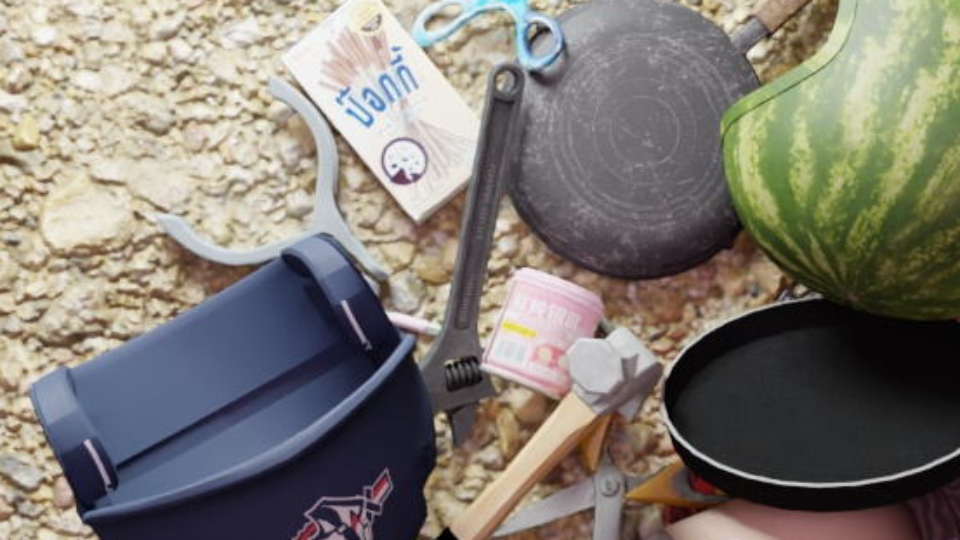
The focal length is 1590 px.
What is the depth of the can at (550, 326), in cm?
109.8
